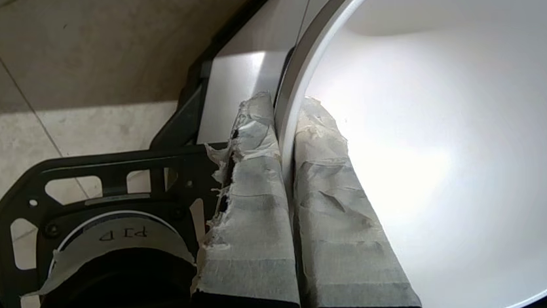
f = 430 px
how much farther is the spot at (207, 113) compared to the spot at (175, 262)
Measure in centimeters.
30.0 centimeters
The spot at (285, 1) closer than 33 centimeters to the lens? Return a boolean.
false
nearer the camera? the spot at (35, 196) or the spot at (147, 7)
the spot at (35, 196)
Please tell me the depth of the spot at (154, 118) as seen from the camera. Measure in centimeters.
72.2 centimeters
Between the spot at (120, 50) and the spot at (147, 7), how far is it in centimeters?
8.1 centimeters
The spot at (120, 50) is how far from the camera in centimeters?
67.3 centimeters
